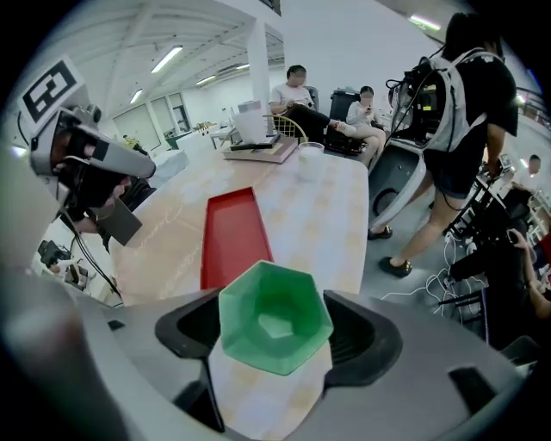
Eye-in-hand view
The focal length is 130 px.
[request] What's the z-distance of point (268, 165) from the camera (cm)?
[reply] 36 centimetres
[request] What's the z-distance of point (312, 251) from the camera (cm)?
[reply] 18 centimetres
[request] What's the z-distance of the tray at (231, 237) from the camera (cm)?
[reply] 21 centimetres
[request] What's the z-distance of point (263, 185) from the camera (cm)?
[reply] 30 centimetres
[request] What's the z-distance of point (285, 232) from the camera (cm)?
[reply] 21 centimetres
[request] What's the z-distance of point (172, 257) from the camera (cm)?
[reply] 19 centimetres
